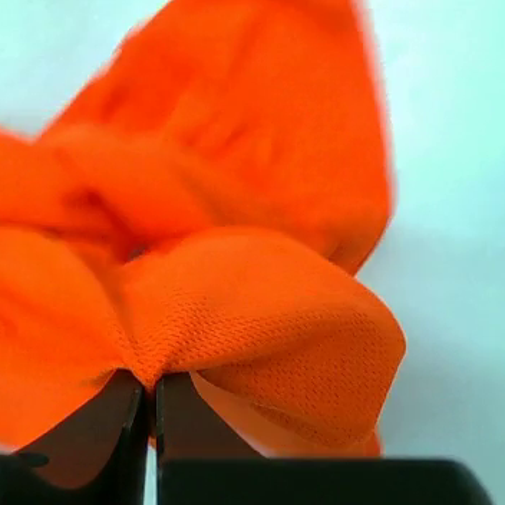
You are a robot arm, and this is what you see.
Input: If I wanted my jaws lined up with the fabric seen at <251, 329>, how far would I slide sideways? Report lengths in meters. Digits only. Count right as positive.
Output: 0.023
